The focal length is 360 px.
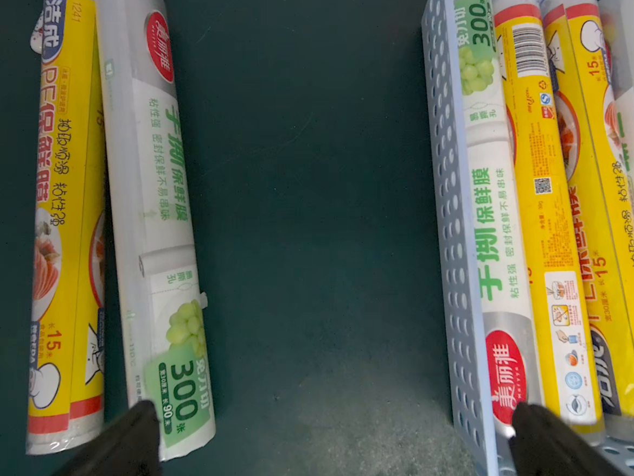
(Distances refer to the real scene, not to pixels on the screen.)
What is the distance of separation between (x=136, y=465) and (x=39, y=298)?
0.671 ft

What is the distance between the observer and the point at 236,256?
27.7 centimetres

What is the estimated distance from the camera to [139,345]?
229mm

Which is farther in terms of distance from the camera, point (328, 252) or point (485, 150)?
point (328, 252)

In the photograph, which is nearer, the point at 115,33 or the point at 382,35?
the point at 115,33

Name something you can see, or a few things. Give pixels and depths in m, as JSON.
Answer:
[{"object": "white roll", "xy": [157, 219], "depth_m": 0.240}, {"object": "yellow roll", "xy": [65, 219], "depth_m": 0.251}]

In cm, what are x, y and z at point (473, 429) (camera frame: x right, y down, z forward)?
(9.4, 10.7, 21.8)

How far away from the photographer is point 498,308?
22.1 cm

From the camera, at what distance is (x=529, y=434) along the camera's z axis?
8.9 cm

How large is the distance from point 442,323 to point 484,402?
8.3 cm

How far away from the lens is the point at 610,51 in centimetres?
25.5

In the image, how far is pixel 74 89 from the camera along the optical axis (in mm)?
264

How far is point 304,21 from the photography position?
0.296 m

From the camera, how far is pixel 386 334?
0.268 m

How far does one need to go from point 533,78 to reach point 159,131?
263 mm

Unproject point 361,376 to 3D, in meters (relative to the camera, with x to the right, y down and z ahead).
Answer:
(0.033, 0.092, 0.266)

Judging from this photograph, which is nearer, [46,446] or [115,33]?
[46,446]

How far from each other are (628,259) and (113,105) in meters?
0.357
